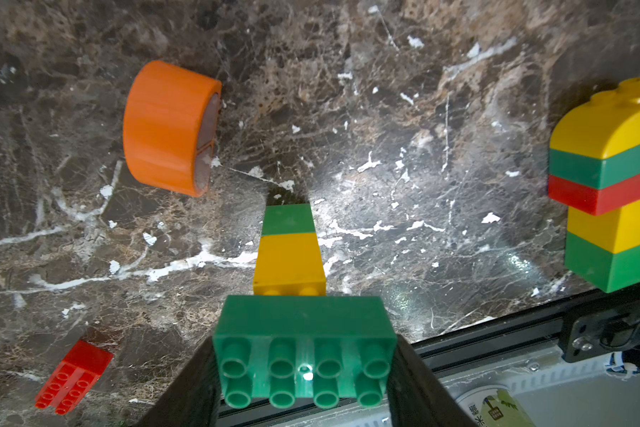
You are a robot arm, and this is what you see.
Query: Give the horizontal offset in the image from the fingertips to the upright yellow-and-green column near (288, 254). Give it in centimetres. Return JSON. Positive means right.
Result: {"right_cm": -0.7}
Query: Hey, is the green oblong brick near (303, 355) within 3 centimeters of your fingertips right now? Return JSON.
Result: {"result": true}
Query: How far would the fingers have to move in a straight line to touch the red brick near (74, 377) in centimetres? Return JSON.
Result: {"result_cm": 23.4}
Query: Before grasping the orange dome near (166, 129), should you move the gripper right? Return JSON.
Result: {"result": false}
Query: Tell me whether the jaws would still fall short of the upright yellow-and-green column near (288, 254) once pushed 5.6 centimeters along their axis. Return JSON.
Result: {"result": false}
